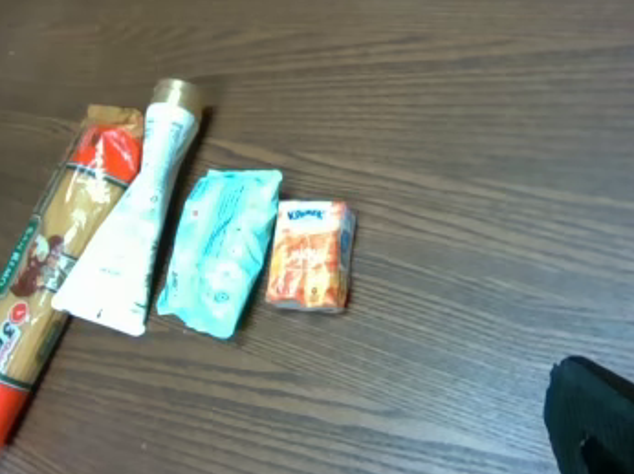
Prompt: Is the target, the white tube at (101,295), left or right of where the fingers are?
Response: left

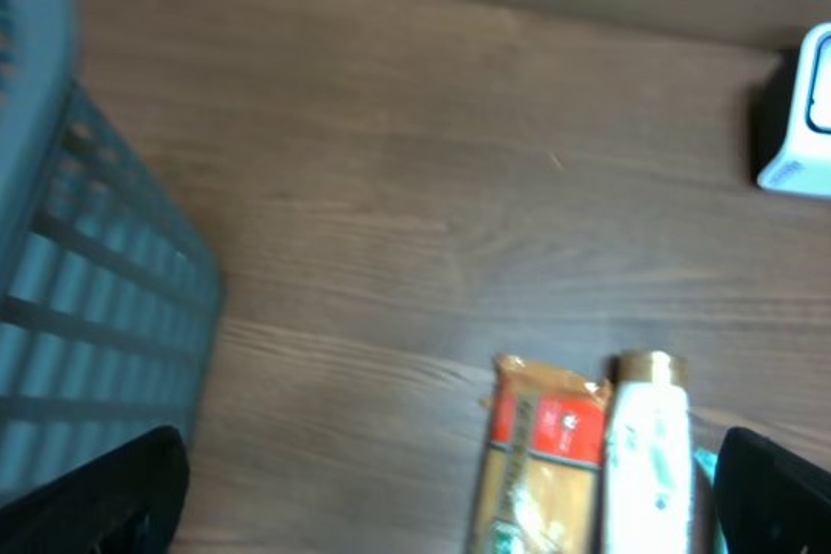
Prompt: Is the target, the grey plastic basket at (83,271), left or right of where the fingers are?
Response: left

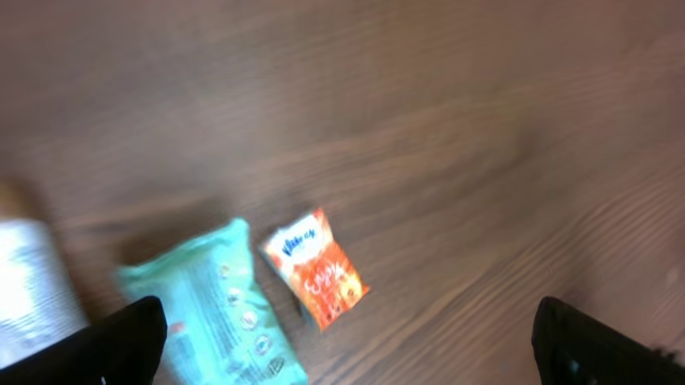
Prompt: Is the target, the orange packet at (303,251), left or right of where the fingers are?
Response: left

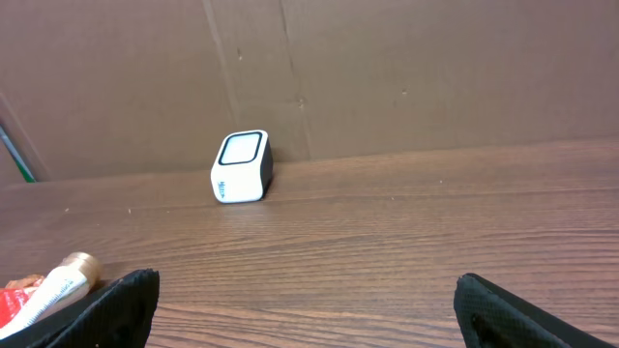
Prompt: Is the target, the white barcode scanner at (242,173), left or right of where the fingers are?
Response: left

